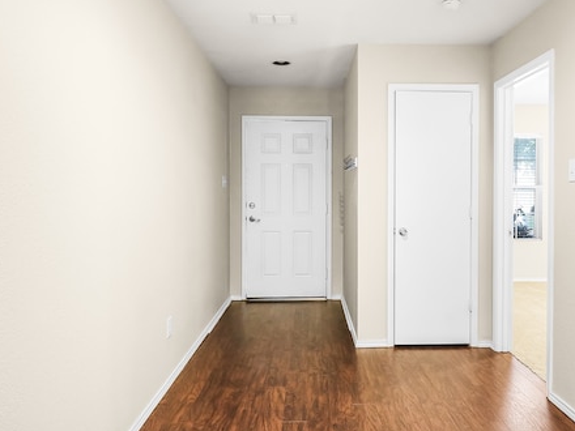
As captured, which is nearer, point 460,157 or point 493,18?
point 493,18

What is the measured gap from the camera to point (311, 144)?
5.39 meters

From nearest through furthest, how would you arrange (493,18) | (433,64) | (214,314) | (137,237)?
(137,237)
(493,18)
(433,64)
(214,314)

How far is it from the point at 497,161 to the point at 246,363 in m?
2.44

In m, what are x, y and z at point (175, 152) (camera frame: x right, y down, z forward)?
(-0.73, -0.42, 3.18)

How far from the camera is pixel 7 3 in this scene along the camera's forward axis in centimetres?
140

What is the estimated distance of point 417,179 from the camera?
12.0ft

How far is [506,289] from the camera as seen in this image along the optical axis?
140 inches

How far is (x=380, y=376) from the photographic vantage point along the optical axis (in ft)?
10.3

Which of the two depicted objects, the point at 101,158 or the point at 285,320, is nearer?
the point at 101,158

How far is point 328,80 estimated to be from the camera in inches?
193

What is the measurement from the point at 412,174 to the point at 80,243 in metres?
2.57

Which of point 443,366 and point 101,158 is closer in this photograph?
point 101,158

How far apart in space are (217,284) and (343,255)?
149 centimetres

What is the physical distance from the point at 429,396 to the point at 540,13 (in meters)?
2.46

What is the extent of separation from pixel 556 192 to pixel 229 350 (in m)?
2.60

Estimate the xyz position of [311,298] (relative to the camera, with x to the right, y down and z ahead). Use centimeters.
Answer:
(29, 96, 548)

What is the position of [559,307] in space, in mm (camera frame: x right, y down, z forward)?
(1581, 534, 2620)

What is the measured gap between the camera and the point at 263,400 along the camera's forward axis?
2.81m

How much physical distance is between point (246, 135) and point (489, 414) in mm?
3857

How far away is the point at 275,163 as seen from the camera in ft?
17.8

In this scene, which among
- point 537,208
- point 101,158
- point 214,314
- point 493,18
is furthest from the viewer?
point 537,208

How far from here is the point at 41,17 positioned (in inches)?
62.4
